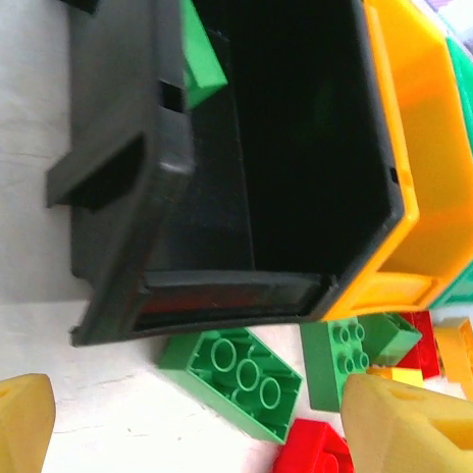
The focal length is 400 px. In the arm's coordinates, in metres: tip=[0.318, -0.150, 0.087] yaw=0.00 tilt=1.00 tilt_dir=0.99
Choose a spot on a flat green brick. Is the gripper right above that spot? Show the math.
Flat green brick: at (237, 378)
Spot straight below the gripper: (72, 391)
Error right in the picture: about 0.060 m
Error up in the picture: about 0.004 m
Picture right, in the arm's axes = (cos(yaw), sin(yaw)) = (cos(0.00), sin(0.00)) = (1.000, 0.000)
Picture up, in the arm's axes = (-sin(yaw), cos(yaw)) = (0.000, 1.000)
Move = error right * picture right + error up * picture up = 0.060 * (1.000, 0.000) + 0.004 * (0.000, 1.000) = (0.060, 0.004) m
Target = tip + move = (0.318, -0.150) + (0.060, 0.004) = (0.378, -0.146) m
Length of the move = sqrt(0.060^2 + 0.004^2) = 0.060 m
Lined up (within 0.02 m)? 0.060 >= 0.02, so no
